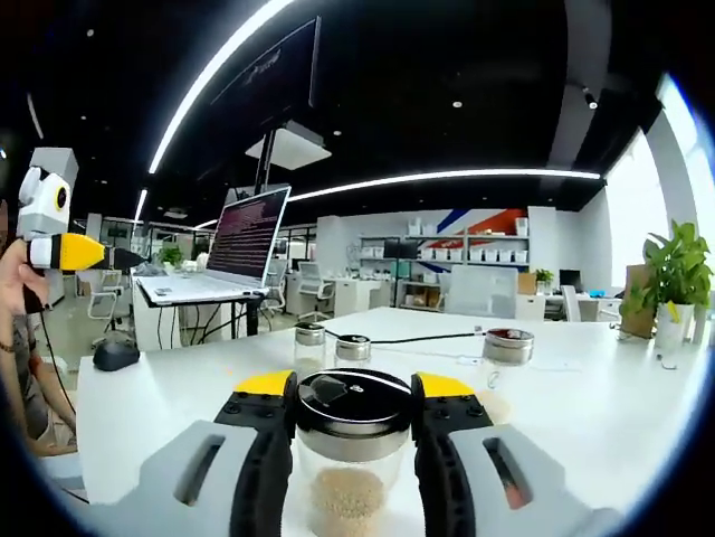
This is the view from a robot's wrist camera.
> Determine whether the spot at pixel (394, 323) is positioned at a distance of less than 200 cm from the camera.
Yes
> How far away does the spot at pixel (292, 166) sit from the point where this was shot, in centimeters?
331.6 cm
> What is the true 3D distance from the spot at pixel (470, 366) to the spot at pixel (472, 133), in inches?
124.3 in
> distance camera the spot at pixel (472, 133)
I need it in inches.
97.5 in
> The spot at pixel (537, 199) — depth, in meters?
3.709 m
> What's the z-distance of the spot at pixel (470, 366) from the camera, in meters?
0.396 m
